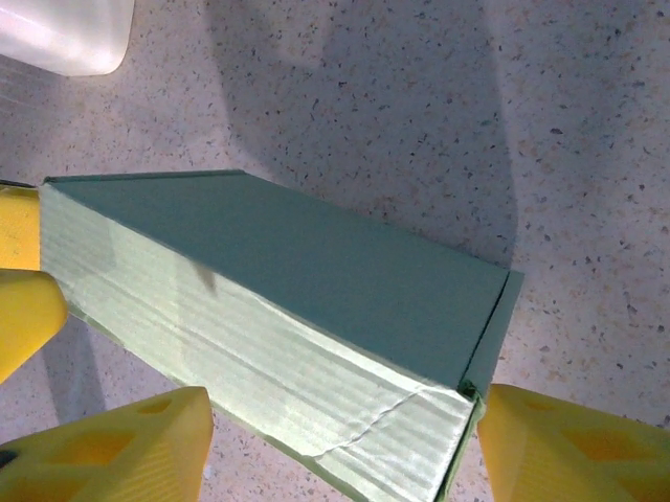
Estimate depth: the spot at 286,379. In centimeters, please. I'd estimate 9.8 centimeters.
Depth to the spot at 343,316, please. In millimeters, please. About 98 millimeters from the camera.
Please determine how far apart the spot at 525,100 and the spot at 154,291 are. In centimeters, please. Approximately 16.3 centimeters.
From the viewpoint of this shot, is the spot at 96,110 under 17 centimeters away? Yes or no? No.
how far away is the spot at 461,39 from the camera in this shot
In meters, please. The depth is 0.188 meters.
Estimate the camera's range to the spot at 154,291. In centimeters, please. Estimated at 11.7 centimeters.
